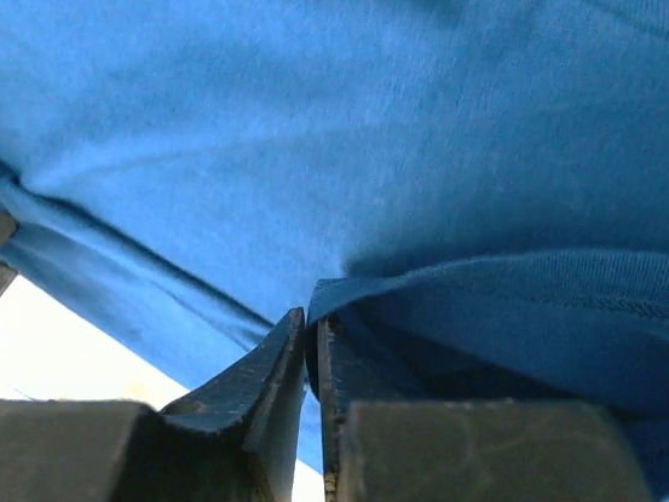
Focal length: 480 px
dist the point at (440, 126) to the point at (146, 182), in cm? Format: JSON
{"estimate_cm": 13.1}
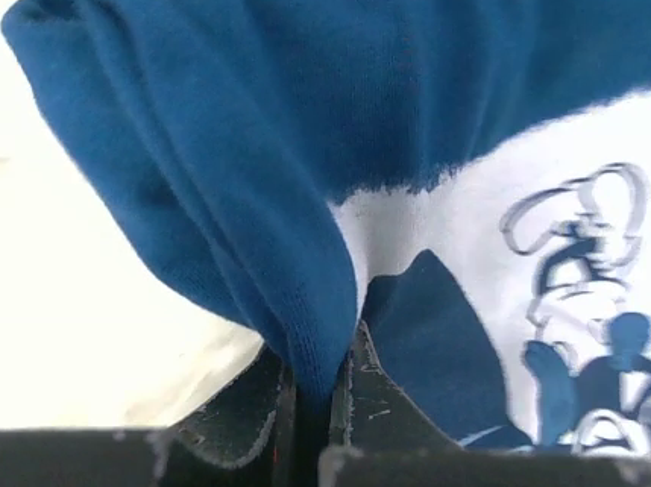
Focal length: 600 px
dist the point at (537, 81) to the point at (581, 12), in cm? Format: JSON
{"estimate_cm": 2.3}
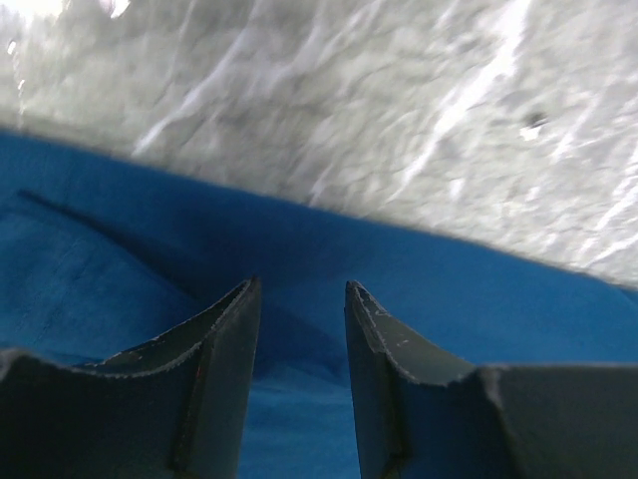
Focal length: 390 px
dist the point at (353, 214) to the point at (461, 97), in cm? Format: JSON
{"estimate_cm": 6.6}
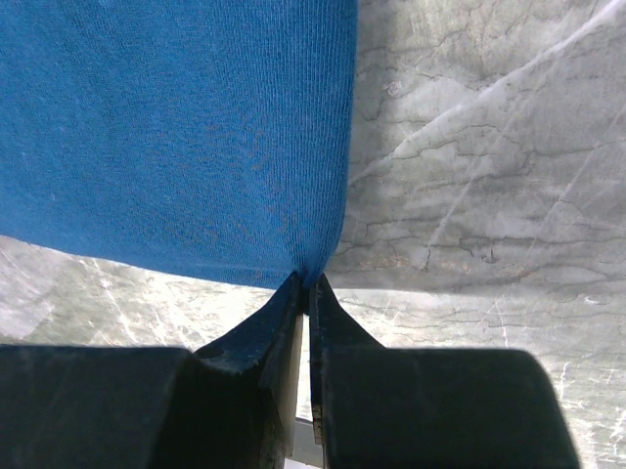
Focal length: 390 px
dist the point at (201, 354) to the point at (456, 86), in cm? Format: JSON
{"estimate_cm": 7.7}
